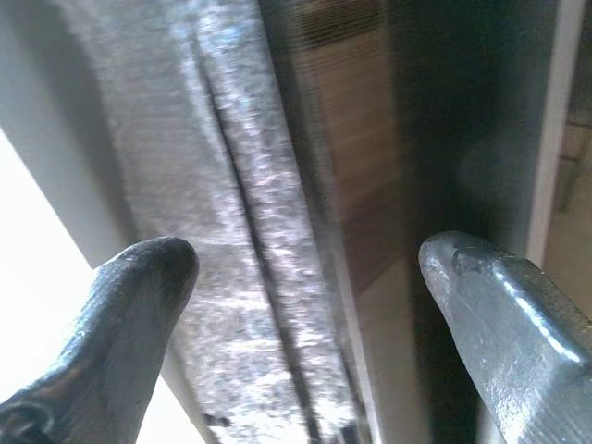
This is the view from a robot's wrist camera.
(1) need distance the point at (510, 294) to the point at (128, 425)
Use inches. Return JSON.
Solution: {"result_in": 2.8}
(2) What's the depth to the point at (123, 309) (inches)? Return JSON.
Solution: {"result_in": 2.5}
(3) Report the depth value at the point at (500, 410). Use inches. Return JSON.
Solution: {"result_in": 2.7}
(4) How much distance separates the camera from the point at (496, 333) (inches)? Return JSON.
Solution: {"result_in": 2.7}
